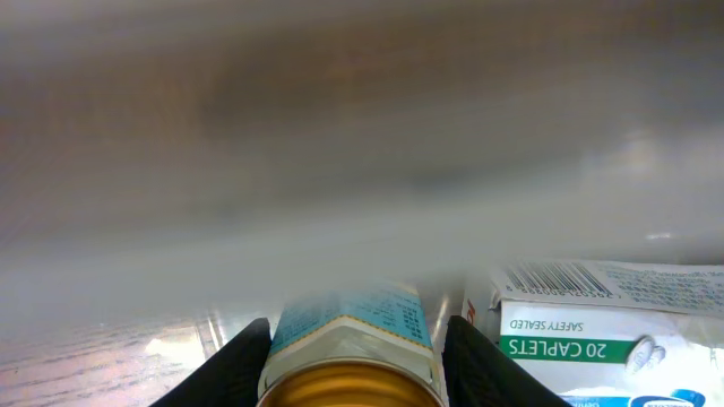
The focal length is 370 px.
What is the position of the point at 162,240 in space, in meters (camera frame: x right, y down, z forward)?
(-0.064, 0.011, 0.116)

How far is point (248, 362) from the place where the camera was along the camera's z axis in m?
0.07

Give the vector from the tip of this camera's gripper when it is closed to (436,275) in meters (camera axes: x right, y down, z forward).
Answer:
(0.024, -0.011, 0.024)

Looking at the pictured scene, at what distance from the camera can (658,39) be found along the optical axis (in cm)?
9.9

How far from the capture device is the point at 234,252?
116 mm

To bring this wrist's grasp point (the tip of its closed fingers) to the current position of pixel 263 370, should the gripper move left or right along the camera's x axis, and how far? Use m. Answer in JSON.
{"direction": "left", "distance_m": 0.021}

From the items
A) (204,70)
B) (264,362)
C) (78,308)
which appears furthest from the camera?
(78,308)

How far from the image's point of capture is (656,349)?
0.08m

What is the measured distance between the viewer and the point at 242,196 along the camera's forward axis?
111 millimetres

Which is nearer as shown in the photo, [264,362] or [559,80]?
[264,362]

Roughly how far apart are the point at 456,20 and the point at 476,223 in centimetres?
5.8

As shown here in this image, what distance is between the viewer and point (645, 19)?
98mm

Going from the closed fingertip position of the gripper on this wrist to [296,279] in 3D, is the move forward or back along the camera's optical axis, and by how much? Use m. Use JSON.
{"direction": "forward", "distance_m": 0.024}

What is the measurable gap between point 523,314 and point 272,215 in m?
0.07

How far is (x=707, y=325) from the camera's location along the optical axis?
0.275 feet

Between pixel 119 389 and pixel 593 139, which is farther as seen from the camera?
pixel 119 389

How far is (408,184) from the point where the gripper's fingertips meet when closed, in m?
0.04

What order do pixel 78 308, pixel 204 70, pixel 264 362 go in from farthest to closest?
pixel 78 308 > pixel 204 70 > pixel 264 362

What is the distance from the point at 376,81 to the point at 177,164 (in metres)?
0.06

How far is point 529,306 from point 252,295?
8.4 cm

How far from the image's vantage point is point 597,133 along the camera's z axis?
10.7cm

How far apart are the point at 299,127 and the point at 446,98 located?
0.139 feet

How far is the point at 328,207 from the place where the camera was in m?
0.11

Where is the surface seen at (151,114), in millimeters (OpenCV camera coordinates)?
(-62, -26, 106)

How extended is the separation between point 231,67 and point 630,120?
0.377 feet

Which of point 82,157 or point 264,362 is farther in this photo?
point 82,157

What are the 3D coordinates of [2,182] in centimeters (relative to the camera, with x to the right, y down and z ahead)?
(-11.0, -0.7, 11.1)
